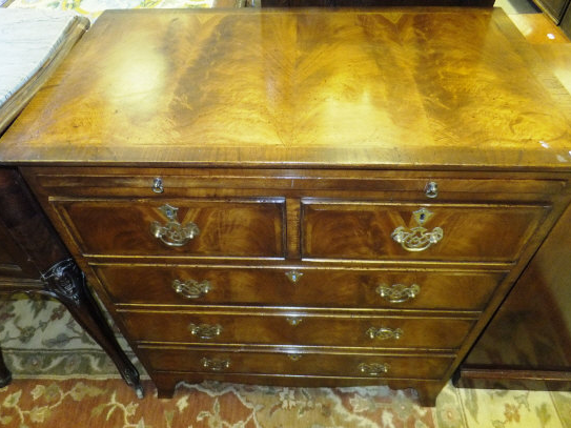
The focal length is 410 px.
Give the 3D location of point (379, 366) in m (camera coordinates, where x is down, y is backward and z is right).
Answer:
(0.43, -1.17, 0.27)

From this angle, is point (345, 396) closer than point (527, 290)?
No

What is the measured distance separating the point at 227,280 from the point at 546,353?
41.6 inches

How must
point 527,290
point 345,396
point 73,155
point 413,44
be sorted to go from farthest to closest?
point 345,396 → point 527,290 → point 413,44 → point 73,155

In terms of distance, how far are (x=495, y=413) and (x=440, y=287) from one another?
0.74 meters

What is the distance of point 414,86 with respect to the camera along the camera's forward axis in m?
0.77

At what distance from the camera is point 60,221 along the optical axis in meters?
0.79

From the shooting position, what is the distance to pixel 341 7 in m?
1.00

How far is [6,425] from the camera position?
132cm

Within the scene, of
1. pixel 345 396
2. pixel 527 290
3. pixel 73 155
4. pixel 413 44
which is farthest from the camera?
pixel 345 396

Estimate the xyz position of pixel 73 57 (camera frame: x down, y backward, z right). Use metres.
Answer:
(-0.33, -0.87, -0.45)

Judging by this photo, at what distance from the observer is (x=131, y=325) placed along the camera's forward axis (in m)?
1.06

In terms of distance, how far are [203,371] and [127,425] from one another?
0.33m

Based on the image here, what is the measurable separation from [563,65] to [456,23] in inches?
10.9

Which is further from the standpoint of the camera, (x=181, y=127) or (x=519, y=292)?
(x=519, y=292)

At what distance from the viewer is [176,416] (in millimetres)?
1337

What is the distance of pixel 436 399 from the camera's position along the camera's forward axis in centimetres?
136

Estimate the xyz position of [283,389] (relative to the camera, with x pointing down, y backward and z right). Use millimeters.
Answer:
(595, -1397, -7)

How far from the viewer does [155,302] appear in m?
0.98

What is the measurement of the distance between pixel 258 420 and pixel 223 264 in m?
0.73

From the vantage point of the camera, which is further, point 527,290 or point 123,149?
point 527,290

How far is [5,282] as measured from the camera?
3.10 feet

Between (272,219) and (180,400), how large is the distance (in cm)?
93
